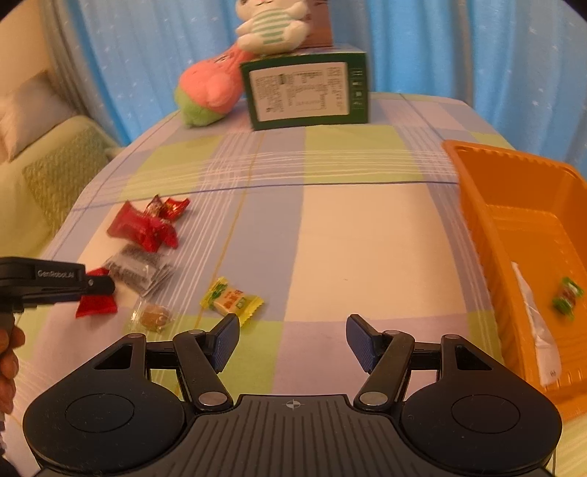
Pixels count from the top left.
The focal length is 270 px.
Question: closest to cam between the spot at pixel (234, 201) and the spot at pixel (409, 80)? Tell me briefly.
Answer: The spot at pixel (234, 201), it seems.

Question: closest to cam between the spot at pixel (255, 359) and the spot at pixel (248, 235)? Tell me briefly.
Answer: The spot at pixel (255, 359), it seems.

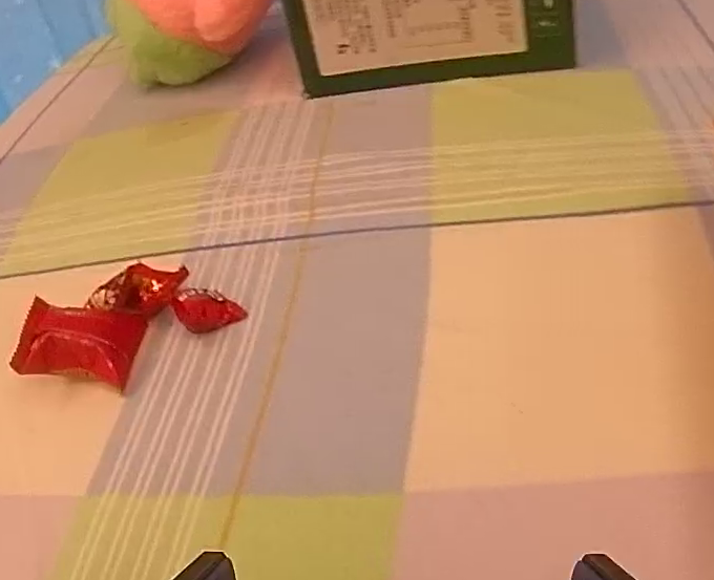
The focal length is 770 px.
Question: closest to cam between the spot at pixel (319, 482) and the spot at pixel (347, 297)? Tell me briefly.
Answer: The spot at pixel (319, 482), it seems.

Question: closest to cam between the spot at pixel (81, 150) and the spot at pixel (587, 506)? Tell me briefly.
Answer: The spot at pixel (587, 506), it seems.

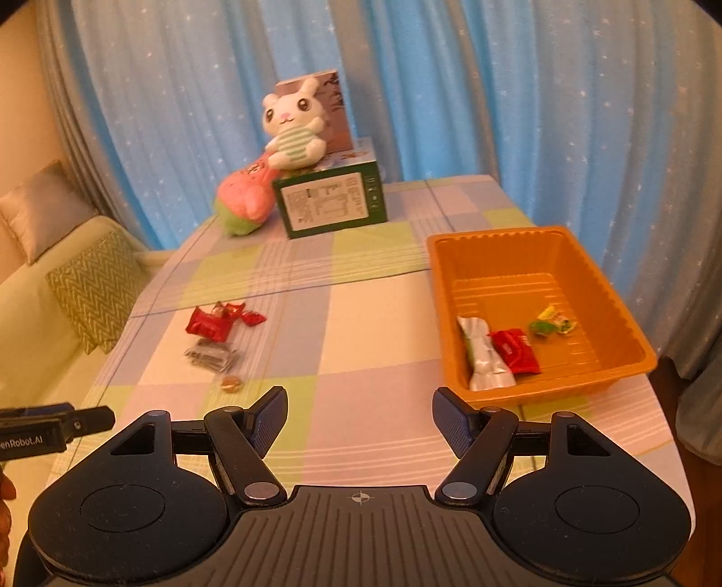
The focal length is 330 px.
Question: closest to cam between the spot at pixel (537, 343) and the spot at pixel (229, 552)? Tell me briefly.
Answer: The spot at pixel (229, 552), it seems.

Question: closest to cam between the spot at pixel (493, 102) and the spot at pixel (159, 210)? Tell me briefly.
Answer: The spot at pixel (493, 102), it seems.

